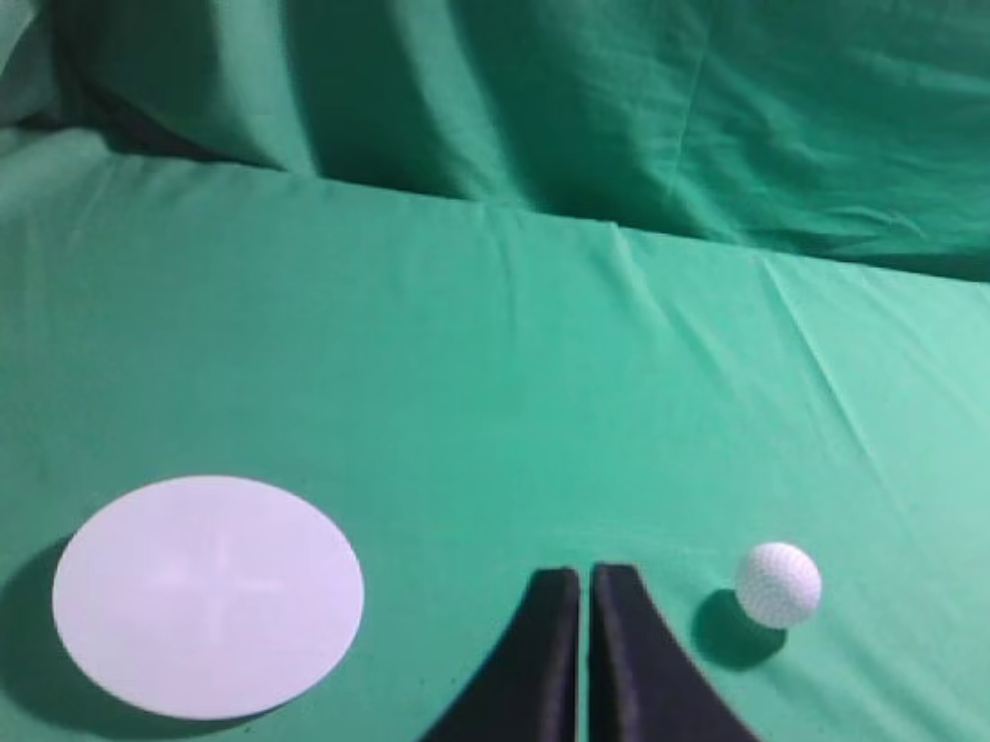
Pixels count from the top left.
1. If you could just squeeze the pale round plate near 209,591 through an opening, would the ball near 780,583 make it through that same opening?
Yes
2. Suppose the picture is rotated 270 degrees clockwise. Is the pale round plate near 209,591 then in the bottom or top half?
Bottom
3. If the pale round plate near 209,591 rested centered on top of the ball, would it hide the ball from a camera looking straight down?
Yes
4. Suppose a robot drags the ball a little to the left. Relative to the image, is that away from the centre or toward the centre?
Toward the centre
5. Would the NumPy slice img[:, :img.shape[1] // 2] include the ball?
No
